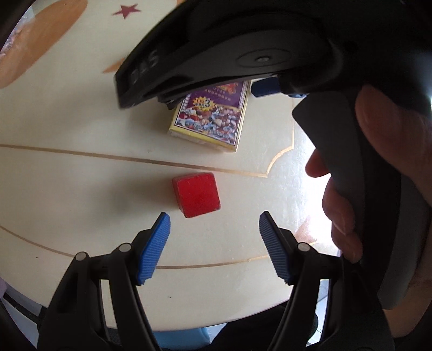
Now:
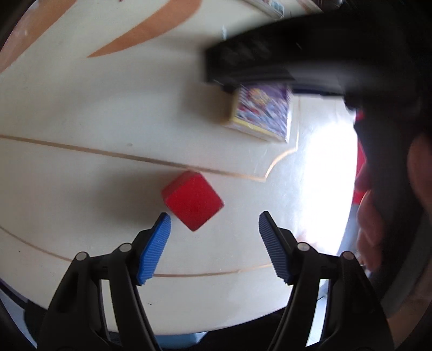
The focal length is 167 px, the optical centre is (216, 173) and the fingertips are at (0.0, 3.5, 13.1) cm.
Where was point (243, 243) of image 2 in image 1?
[250, 232]
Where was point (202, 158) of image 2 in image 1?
[207, 159]
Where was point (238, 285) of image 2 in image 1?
[248, 274]
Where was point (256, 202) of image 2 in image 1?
[260, 195]
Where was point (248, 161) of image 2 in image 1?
[250, 160]
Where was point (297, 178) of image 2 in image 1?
[295, 172]
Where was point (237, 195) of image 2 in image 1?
[242, 189]
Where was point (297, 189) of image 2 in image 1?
[296, 182]
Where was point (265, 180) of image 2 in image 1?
[267, 176]
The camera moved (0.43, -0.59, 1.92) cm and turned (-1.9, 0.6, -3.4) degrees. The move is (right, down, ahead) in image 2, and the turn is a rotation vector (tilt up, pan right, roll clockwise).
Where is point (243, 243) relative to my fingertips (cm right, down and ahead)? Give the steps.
Same point in image 1: (250, 232)
Lens distortion: small
With the camera's turn undone = (250, 232) rotated by (1.9, -0.6, 3.4) degrees = (244, 228)
Disparity in y = 228 - 243 = -15 px
Pixels from centre = 228 - 173 = 55 px
Depth = (focal length * move down - pixels from centre * move ahead) / disparity = (167 * (-0.59) - 55 * 1.92) / (-15) = (-98.53 - 105.6) / (-15) = -204.13 / (-15) = 13.6 cm
Right of the camera: about 2.4 cm
Down from the camera: about 6.1 cm
Offset = (right, down, depth) - fingertips = (2.4, 6.1, 13.6) - (0.0, 3.5, 13.1) = (2.4, 2.6, 0.5) cm
Would closing now pinch that exact spot? no
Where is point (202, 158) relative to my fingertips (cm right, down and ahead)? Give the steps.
Same point in image 1: (207, 159)
Lens distortion: small
With the camera's turn undone = (207, 159) rotated by (1.9, -0.6, 3.4) degrees = (206, 153)
Disparity in y = 153 - 158 = -5 px, too small to triangulate
Depth: about 11.7 cm
Right of the camera = (x - centre x) * depth / focal length = (202 - 216) * 11.7 / 167 = -1.0 cm
Down from the camera = (y - centre y) * depth / focal length = (158 - 173) * 11.7 / 167 = -1.1 cm
Offset = (right, down, depth) - fingertips = (-1.0, -1.1, 11.7) - (0.0, 3.5, 13.1) = (-1.0, -4.6, -1.4) cm
Would closing now pinch that exact spot? no
